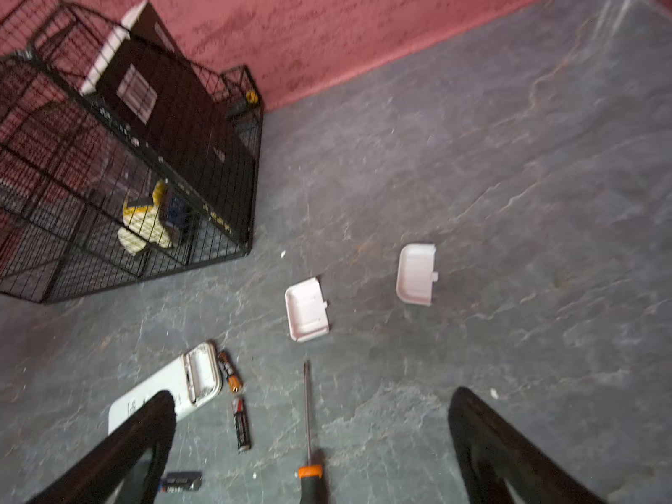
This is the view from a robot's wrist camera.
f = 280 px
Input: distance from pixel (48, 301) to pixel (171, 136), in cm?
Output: 40.8 centimeters.
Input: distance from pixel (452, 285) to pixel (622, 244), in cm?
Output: 12.8 centimeters.
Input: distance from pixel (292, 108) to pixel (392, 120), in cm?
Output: 17.9 centimeters.
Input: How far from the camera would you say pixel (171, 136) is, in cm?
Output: 24.7 centimeters.
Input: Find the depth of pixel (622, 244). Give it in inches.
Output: 9.8 inches.
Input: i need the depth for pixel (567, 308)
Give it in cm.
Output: 23.8 centimeters.
